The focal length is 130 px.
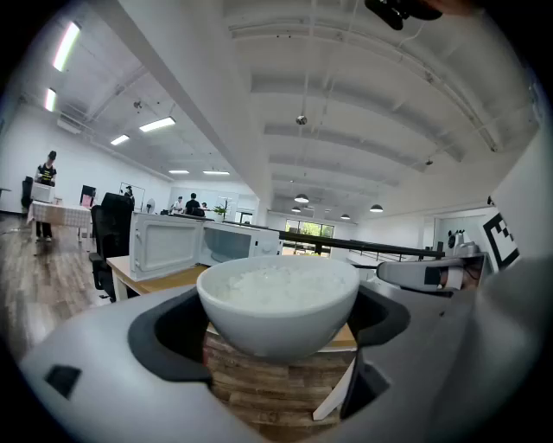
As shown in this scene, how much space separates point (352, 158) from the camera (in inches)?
141.14

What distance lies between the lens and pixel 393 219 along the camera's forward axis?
4.503 metres

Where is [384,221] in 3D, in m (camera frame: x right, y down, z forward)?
(4.822, -0.053, 4.900)

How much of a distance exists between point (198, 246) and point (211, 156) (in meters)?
4.621

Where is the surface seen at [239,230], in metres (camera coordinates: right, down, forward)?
(-0.190, 0.043, 0.653)

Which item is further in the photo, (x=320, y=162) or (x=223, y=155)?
(x=320, y=162)

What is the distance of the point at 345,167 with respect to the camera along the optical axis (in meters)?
4.165

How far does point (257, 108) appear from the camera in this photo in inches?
94.45

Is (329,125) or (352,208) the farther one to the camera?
(352,208)

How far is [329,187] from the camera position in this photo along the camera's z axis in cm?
504.4

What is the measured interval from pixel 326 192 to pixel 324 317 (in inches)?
238.61

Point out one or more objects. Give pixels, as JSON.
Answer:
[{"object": "bowl", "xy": [278, 304]}]

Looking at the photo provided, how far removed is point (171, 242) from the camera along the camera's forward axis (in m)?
0.472

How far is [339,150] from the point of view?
133.50 inches

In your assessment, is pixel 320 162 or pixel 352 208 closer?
pixel 320 162

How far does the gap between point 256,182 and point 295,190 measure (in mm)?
2586

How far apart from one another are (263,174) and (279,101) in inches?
92.46

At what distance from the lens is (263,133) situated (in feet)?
10.360
